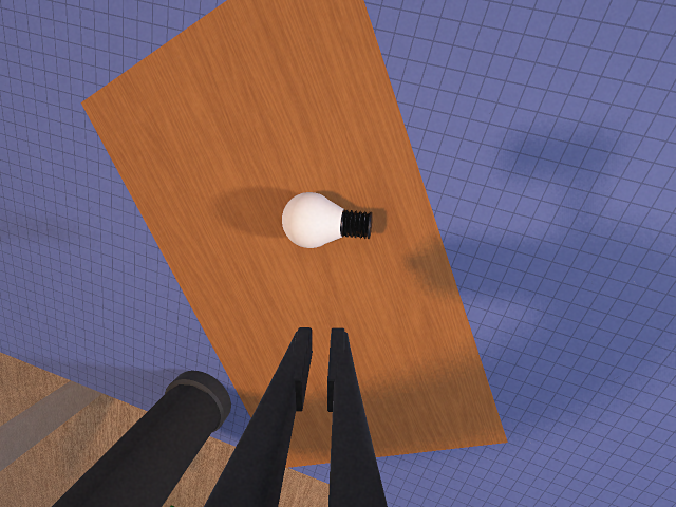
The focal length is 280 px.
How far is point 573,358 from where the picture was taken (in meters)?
0.28

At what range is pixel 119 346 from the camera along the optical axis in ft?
1.32

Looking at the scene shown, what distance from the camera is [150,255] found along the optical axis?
13.70 inches

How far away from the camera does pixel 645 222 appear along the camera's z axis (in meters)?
0.24

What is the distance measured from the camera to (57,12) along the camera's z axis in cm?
28.6

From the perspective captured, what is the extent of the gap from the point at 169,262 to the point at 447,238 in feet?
1.05

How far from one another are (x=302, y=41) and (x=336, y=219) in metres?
0.16

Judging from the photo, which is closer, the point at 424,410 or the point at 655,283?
the point at 655,283

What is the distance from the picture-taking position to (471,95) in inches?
9.34

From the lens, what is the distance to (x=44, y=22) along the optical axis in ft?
0.96

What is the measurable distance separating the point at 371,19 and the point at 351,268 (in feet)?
0.72

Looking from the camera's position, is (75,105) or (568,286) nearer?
(568,286)

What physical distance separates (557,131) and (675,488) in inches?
15.60

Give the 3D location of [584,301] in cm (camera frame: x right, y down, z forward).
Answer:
(23.0, 4.5, 26.5)

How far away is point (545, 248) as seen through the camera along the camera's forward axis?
259mm

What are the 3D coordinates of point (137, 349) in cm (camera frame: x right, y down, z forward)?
(-28.0, 13.4, 39.8)

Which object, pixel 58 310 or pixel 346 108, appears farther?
pixel 58 310

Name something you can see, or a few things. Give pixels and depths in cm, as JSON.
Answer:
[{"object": "bulb", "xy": [322, 221], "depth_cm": 24.5}]
